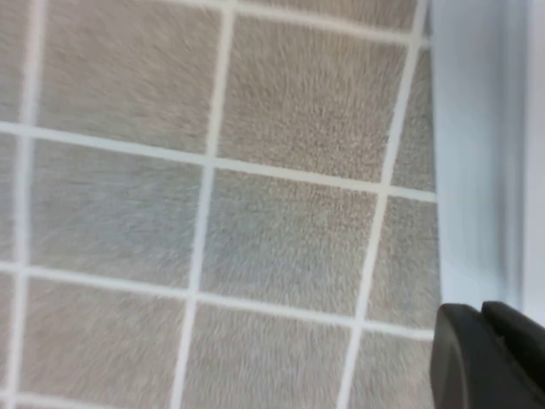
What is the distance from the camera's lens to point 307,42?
0.140 meters

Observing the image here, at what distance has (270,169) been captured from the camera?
5.69 inches

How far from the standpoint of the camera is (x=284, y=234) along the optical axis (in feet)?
0.482

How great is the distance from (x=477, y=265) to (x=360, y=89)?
59mm

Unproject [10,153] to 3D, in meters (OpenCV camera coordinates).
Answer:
(-0.072, -0.014, 0.145)

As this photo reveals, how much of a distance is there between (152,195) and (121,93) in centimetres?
2.9

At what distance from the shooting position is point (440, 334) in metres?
0.109

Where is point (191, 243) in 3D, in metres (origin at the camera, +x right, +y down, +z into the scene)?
(-0.023, 0.011, 0.148)

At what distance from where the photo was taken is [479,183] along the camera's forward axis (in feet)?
0.473

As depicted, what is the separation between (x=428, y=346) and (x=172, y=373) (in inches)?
2.94

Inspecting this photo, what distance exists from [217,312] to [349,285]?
3.9cm

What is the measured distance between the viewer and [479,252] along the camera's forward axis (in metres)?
0.147

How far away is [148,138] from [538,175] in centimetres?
10.6

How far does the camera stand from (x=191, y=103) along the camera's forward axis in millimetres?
143

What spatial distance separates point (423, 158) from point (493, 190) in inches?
0.83

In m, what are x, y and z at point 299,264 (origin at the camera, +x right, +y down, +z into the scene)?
(0.008, 0.017, 0.148)

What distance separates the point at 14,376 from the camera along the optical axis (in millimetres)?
154

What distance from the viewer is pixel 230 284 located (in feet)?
0.490
